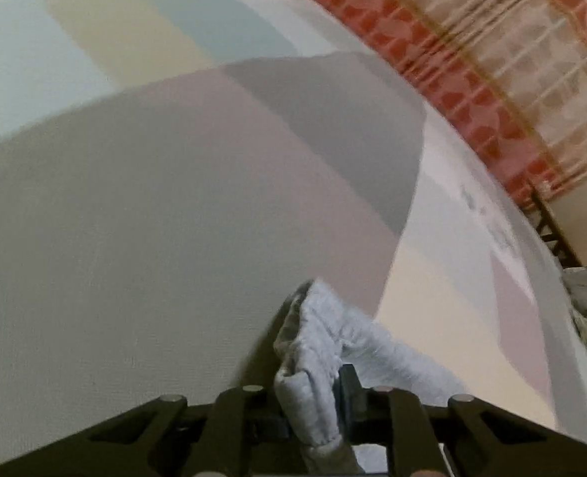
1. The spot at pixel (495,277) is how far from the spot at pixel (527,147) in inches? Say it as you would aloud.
Seventy-six inches
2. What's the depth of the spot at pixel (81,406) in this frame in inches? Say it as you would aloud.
Four inches
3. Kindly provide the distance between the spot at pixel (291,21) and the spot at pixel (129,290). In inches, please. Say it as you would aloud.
Twenty-three inches
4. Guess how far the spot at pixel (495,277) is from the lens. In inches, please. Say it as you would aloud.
Eighteen inches
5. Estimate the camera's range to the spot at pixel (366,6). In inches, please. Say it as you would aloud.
Seventy-two inches
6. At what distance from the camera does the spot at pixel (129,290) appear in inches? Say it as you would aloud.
Five inches
